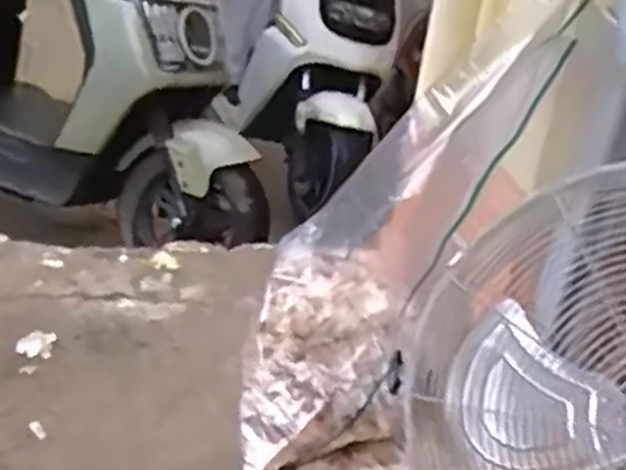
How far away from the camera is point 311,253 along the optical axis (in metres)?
1.166

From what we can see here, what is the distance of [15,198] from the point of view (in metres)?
1.941

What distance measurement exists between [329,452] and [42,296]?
0.591 meters

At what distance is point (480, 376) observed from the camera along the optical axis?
88.6 centimetres

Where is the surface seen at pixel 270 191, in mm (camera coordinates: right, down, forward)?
(-122, -125, 2347)

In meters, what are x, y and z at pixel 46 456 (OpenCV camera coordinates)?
(-0.361, 0.299, 1.087)

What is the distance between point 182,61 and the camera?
1.841 meters

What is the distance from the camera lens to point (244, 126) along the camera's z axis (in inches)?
94.03

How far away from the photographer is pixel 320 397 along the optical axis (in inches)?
42.71

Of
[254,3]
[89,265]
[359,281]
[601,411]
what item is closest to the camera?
[601,411]

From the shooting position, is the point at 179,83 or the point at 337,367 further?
the point at 179,83

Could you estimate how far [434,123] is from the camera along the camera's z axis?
107.9 centimetres

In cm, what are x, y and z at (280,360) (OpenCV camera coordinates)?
(-4.4, 17.0, 109.6)

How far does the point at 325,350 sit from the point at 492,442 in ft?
1.054

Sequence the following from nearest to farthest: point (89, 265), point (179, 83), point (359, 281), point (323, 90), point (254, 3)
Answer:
point (359, 281)
point (89, 265)
point (179, 83)
point (323, 90)
point (254, 3)

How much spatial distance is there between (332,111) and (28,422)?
4.493ft

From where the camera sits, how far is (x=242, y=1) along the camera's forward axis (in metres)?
2.470

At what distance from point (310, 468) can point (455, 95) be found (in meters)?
0.535

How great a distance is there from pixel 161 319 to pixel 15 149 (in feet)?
2.299

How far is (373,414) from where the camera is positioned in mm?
1114

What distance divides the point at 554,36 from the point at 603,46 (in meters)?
0.060

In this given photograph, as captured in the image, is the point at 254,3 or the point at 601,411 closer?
the point at 601,411

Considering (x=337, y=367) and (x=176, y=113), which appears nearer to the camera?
(x=337, y=367)
